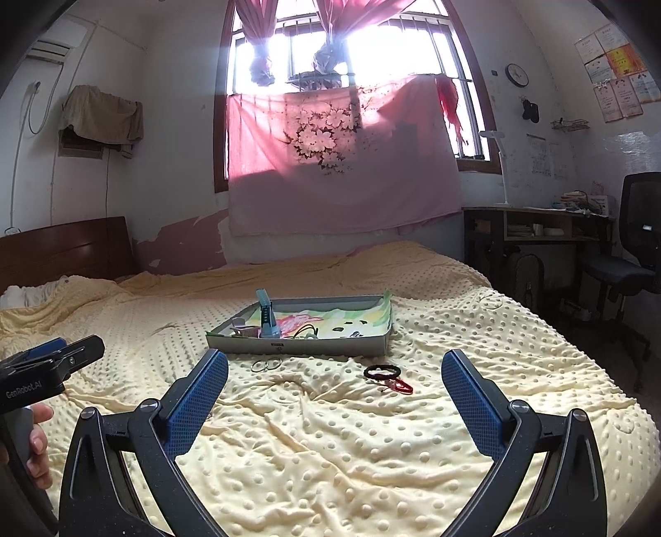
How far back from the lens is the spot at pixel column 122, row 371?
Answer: 31.5 cm
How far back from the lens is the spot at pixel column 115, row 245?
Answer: 131.2 cm
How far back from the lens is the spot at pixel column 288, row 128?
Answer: 128.8 cm
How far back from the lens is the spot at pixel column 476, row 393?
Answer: 7.1 cm
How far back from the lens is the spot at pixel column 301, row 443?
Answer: 22.8 cm
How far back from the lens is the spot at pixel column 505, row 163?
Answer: 100.9 cm
